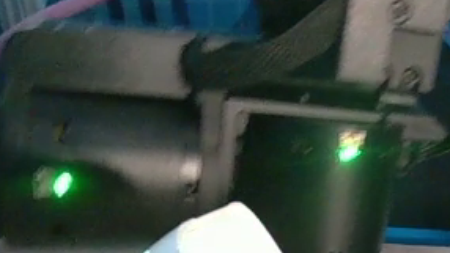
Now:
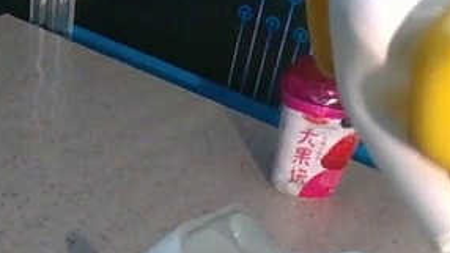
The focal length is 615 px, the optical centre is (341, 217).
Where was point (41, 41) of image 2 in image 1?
hidden
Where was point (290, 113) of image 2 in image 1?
hidden
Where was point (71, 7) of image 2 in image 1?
hidden
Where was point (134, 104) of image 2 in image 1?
out of view
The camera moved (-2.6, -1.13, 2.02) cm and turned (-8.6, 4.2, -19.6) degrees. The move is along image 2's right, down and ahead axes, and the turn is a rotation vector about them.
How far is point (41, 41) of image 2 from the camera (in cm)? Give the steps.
Match in image 1: hidden, so can't triangulate
Estimated depth: about 70.1 cm
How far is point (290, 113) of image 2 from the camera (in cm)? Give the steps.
Match in image 1: hidden, so can't triangulate
Estimated depth: about 52.0 cm
